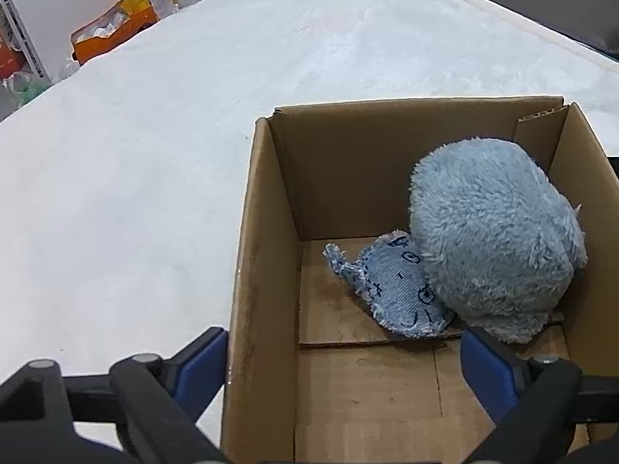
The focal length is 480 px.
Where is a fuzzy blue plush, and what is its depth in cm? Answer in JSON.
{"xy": [501, 240], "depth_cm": 18.2}
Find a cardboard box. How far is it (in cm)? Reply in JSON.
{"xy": [320, 385], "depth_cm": 22.8}
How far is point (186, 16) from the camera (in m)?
0.555
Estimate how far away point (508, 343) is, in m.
0.214
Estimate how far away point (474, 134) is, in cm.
22.2
